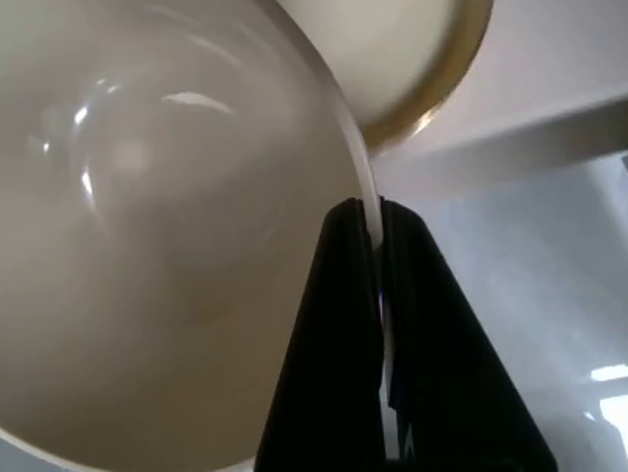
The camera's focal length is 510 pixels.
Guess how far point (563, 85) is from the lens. 21.3 centimetres
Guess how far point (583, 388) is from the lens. 59.9 centimetres
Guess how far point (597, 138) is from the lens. 48.3 centimetres
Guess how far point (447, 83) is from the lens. 21.2 centimetres
